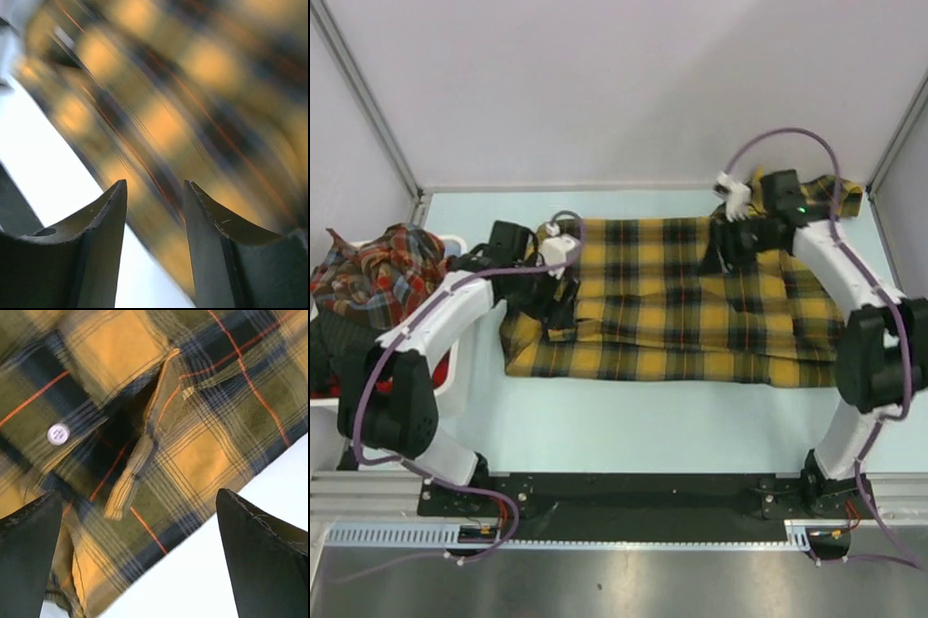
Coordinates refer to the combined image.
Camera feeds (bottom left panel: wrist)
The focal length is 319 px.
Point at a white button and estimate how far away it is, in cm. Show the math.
Pixel: (57, 434)
Opposite edges: (50, 442), (67, 425)
Apparent size = sqrt((67 - 50)^2 + (442 - 425)^2) = 24 px
True size: about 1.6 cm
Depth = focal length * true size / apparent size = 319 * 1.6 / 24 = 21.3 cm
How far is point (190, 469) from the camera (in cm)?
25.3
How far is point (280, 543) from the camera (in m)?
0.08
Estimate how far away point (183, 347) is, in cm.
22.8
